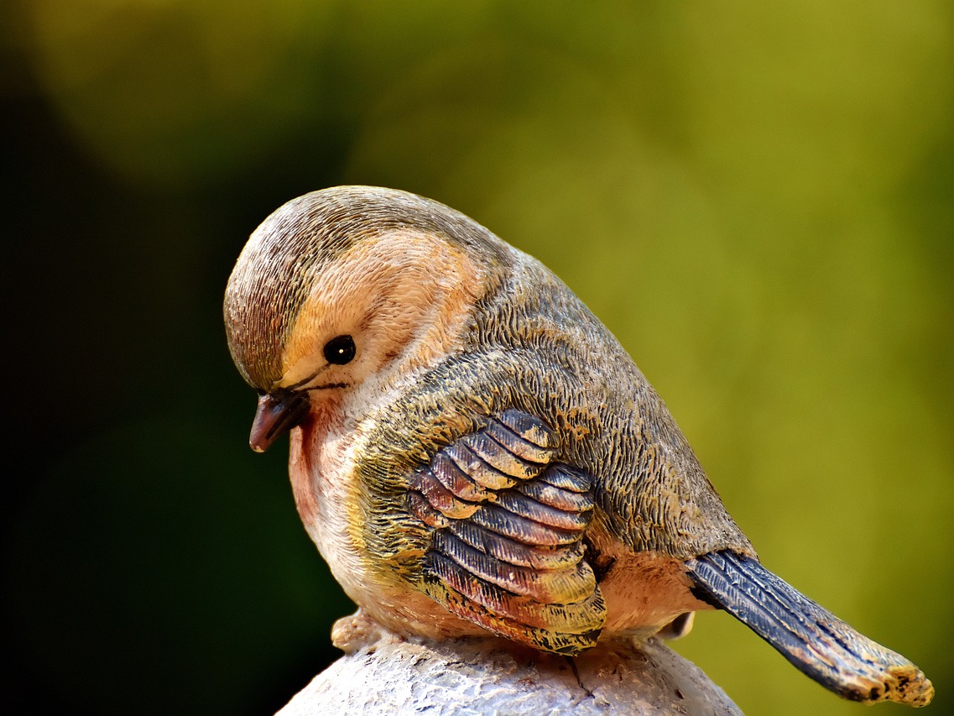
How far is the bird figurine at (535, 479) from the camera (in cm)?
229.6
